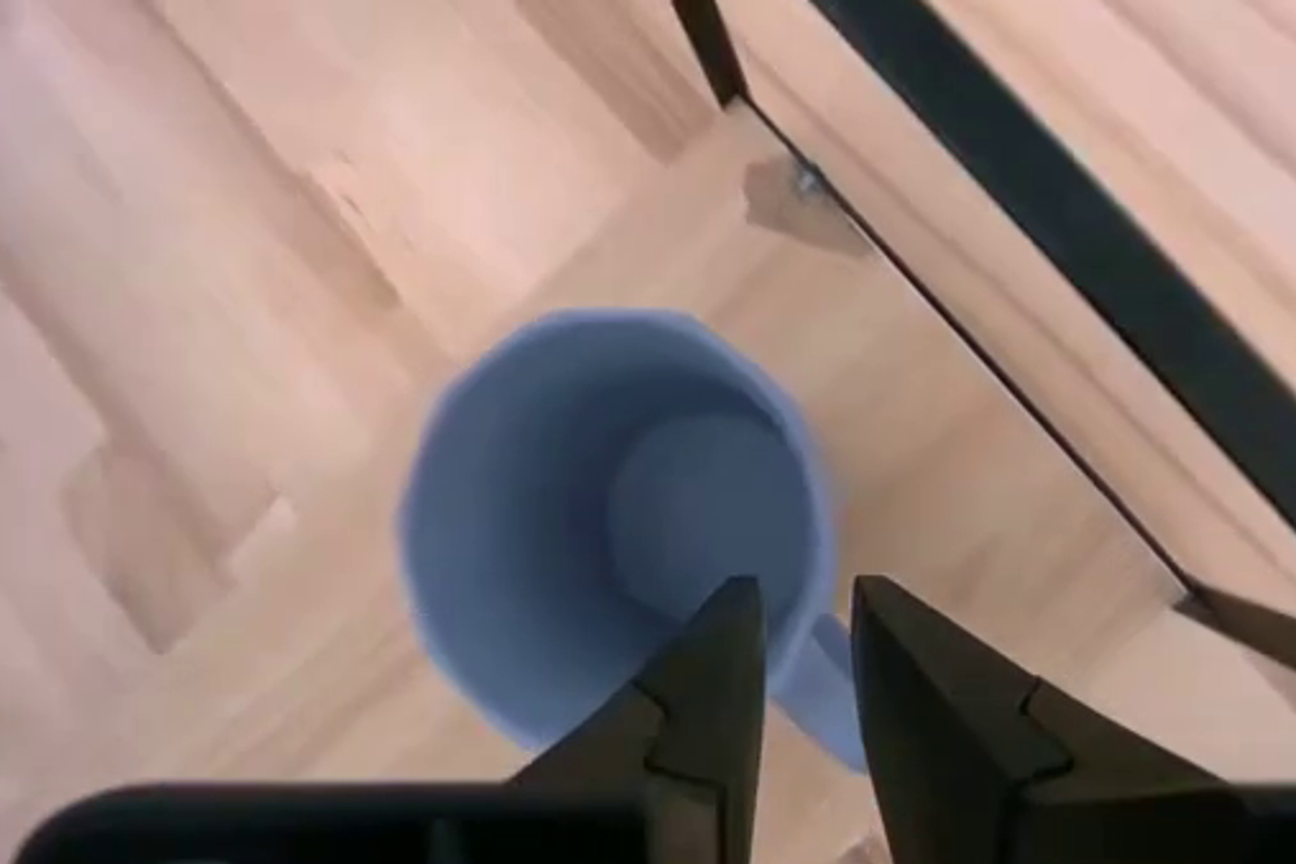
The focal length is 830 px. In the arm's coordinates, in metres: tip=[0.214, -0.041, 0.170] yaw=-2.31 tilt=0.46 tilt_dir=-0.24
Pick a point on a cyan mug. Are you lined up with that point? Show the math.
Cyan mug: pixel (619, 484)
Where the gripper would land: (890, 547)
Error right in the image ≈ -0.079 m
Error up in the image ≈ 0.019 m
Image right, in the arm's axes = (cos(yaw), sin(yaw)) = (cos(-2.31), sin(-2.31)) = (-0.674, -0.739)
Image up, in the arm's axes = (-sin(yaw), cos(yaw)) = (0.739, -0.674)
Move = error right × image right + error up × image up = -0.079 × (-0.674, -0.739) + 0.019 × (0.739, -0.674) = (0.067, 0.046) m
Target = tip + move = (0.214, -0.041) + (0.067, 0.046) = (0.281, 0.005) m
Distance to move = √(0.067² + 0.046²) = 0.081 m
Lined up (within 0.02 m)? 0.081 ≥ 0.02, so no
